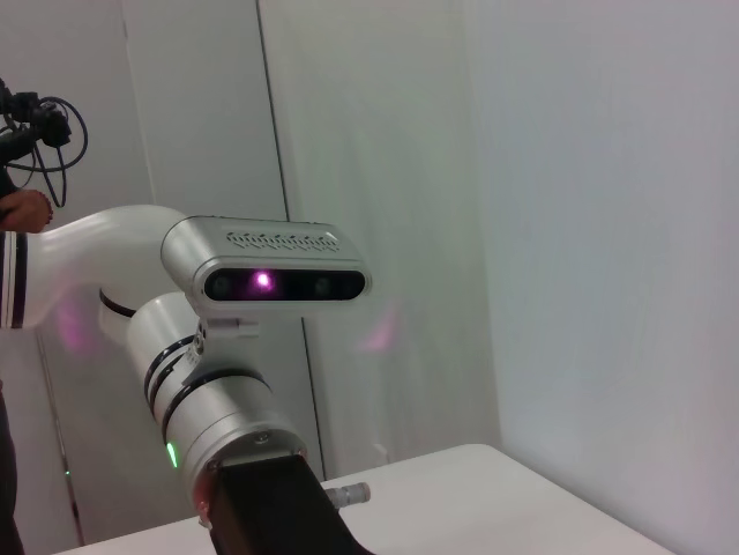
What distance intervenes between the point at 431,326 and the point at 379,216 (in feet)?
0.83

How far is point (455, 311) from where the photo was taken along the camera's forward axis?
1063mm

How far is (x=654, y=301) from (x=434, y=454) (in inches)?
14.99

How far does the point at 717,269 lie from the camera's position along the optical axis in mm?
543

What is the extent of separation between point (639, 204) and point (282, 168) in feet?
4.48

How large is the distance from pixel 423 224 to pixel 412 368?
28.9 cm

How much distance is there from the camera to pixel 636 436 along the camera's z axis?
653 millimetres

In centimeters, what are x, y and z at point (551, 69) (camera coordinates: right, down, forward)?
(17.2, -20.7, 69.4)

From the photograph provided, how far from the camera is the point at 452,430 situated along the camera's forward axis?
3.730 feet

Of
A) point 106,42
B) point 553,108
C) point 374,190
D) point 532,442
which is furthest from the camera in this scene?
point 106,42

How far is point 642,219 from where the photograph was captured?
1.992 feet

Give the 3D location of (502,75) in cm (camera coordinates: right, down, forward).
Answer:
(13.9, -22.6, 77.8)

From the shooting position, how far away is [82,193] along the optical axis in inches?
68.94

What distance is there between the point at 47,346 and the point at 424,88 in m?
1.28

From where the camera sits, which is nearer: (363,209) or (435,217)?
(435,217)

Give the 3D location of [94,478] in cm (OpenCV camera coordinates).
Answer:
(-75.5, 52.8, 188.3)

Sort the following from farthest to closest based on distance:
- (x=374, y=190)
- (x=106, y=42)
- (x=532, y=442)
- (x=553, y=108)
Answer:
1. (x=106, y=42)
2. (x=374, y=190)
3. (x=532, y=442)
4. (x=553, y=108)

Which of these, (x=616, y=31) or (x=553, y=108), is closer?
(x=616, y=31)

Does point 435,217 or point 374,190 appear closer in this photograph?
point 435,217

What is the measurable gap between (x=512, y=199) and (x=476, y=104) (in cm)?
13.1

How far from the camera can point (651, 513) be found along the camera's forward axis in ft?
2.13

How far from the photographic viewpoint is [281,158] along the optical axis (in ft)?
6.12

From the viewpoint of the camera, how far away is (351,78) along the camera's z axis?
1305 millimetres
